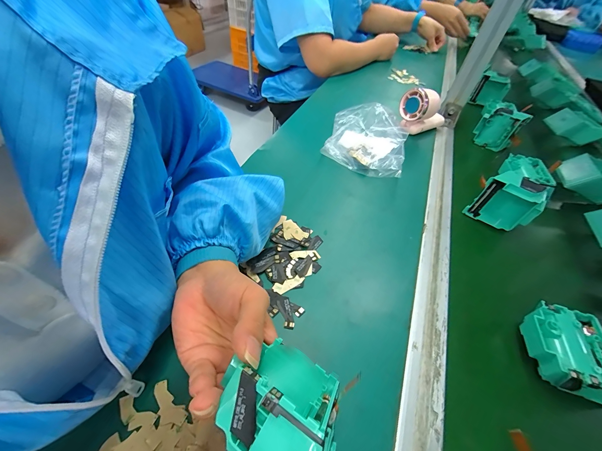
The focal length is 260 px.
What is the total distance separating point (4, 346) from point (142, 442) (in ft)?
0.387

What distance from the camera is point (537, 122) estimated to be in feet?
2.112

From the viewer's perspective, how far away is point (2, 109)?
11.5 centimetres

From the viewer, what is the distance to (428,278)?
32.6 cm

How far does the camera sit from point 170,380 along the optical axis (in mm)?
230

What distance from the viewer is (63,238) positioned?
133 mm

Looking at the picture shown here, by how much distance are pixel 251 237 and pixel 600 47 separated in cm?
201.1

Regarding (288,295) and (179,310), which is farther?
(288,295)

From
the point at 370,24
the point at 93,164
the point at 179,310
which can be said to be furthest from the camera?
the point at 370,24

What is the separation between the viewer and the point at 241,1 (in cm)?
186.3

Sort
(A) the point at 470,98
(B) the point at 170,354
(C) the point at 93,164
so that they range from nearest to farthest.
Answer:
1. (C) the point at 93,164
2. (B) the point at 170,354
3. (A) the point at 470,98

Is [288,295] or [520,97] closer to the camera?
[288,295]

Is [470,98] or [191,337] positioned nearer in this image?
[191,337]

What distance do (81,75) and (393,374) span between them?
12.42 inches

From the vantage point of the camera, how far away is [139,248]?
0.193m

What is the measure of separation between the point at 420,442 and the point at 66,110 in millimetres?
330

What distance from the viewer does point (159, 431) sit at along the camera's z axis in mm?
207

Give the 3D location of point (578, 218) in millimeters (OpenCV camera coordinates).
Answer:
(450, -11, 427)

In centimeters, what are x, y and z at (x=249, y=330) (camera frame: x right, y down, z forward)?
(-3.2, 6.4, 16.1)

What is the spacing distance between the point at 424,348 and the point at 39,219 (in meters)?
0.318

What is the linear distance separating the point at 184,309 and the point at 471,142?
0.645 m

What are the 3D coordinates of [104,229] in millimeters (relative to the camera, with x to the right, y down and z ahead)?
(-105, 2, 140)

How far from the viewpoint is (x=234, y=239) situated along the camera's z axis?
27.0cm
